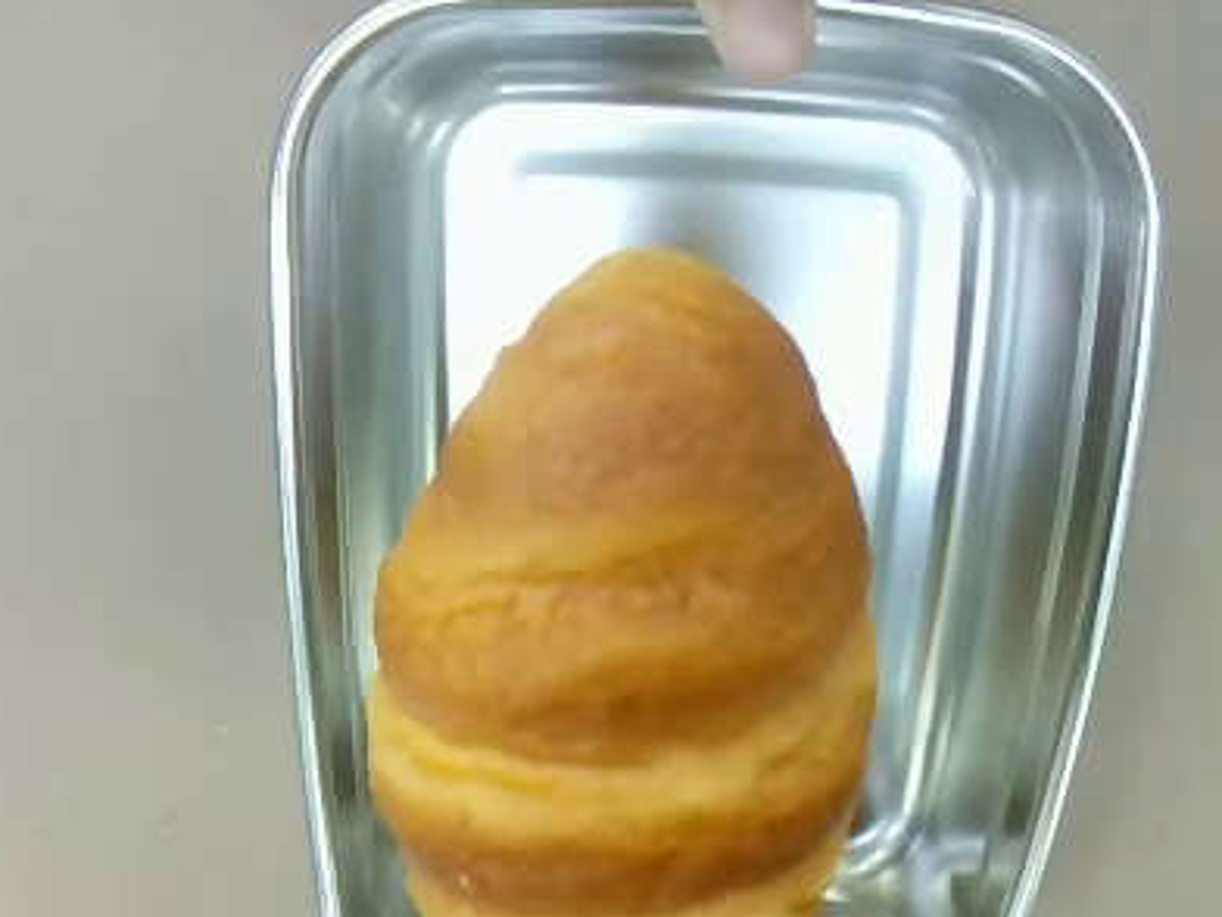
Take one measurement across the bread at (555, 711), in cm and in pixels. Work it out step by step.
True size: about 4.6 cm
Edges: (372, 711), (871, 711)
Size in pixels = 871 - 372 = 499 px
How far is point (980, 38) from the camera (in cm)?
13.8
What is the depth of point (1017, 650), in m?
0.190
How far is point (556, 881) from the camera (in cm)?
9.3
